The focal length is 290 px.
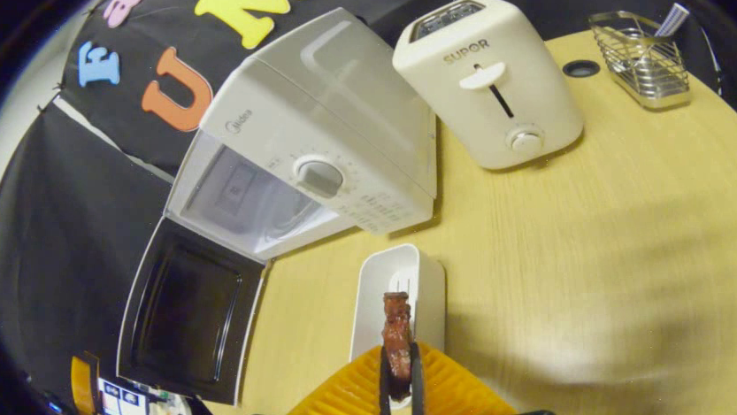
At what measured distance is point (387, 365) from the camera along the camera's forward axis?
0.110 metres

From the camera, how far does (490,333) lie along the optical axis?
188 mm

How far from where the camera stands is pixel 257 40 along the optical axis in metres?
0.529

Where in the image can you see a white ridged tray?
[398, 287]

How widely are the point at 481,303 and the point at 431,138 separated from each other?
9.34 inches

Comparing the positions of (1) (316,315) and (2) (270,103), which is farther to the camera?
(1) (316,315)

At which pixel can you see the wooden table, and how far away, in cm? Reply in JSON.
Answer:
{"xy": [615, 220], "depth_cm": 16.1}

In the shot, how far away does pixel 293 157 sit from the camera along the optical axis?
232 mm

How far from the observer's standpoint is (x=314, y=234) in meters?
0.416

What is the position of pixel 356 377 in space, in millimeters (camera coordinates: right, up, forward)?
(-6, -78, 97)

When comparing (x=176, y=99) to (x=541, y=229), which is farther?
(x=176, y=99)

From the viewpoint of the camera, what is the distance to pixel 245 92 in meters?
0.179

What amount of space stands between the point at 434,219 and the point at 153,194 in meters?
1.107

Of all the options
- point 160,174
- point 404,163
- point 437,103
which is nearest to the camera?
point 437,103

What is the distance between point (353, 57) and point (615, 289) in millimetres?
361

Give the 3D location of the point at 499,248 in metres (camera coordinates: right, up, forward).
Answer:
(0.115, -0.039, 0.229)

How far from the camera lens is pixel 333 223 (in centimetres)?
37.9

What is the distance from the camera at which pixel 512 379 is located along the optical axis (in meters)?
0.150

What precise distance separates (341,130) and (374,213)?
0.338ft
